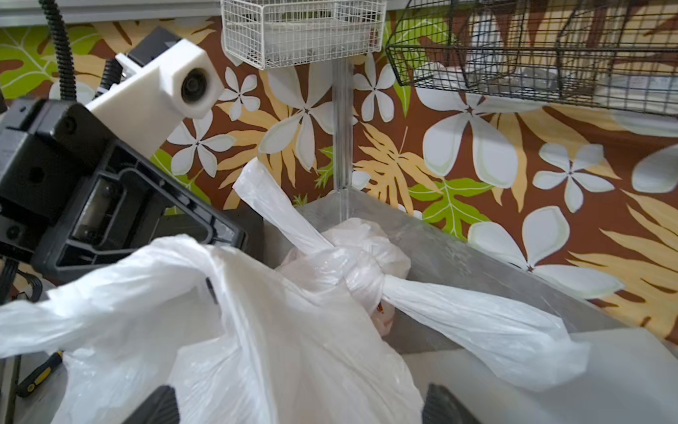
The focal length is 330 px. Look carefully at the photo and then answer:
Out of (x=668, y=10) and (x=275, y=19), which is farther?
(x=275, y=19)

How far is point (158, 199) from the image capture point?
165 millimetres

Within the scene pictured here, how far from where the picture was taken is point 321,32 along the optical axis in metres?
0.56

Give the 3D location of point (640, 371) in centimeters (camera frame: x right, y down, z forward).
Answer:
(32.7, 16.4, 40.6)

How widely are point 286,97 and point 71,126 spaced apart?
0.64 m

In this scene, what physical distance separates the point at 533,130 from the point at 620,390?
33.1cm

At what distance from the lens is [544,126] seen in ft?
1.74

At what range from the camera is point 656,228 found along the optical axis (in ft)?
1.55

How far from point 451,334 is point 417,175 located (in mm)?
478

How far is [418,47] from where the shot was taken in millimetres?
650

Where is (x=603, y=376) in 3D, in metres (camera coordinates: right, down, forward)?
(0.293, 0.173, 0.410)

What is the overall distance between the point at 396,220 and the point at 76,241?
64.5cm

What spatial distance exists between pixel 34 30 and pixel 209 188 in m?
0.36

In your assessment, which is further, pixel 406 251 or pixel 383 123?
pixel 383 123

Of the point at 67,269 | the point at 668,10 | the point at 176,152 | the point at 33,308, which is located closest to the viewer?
the point at 33,308

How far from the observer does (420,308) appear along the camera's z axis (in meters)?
0.32

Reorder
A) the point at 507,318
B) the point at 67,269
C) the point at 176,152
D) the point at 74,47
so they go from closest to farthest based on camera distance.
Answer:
the point at 67,269 → the point at 507,318 → the point at 74,47 → the point at 176,152

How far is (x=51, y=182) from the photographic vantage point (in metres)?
0.13

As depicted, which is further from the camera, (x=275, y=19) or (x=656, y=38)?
(x=275, y=19)

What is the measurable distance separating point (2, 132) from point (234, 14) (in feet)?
1.64

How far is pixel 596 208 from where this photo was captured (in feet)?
1.68

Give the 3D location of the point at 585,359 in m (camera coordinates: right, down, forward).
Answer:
(0.171, 0.097, 0.255)

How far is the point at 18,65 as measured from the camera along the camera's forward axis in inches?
16.68
